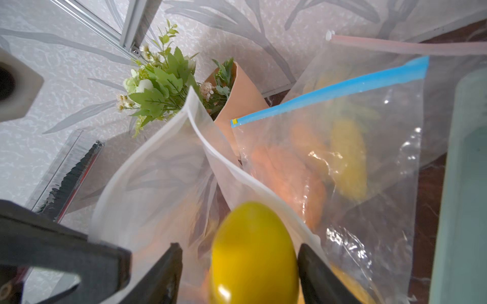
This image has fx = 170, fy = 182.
What vertical jog, in the end effector's frame, puts the fingertips in line with the blue zipper? -> Just 8.2 cm up.
Do you need to move left to be aligned with the blue zipper? (yes/no) -> No
What distance along the pointing axis separates the jaws from the blue zipper? -> Something like 6.5 cm.
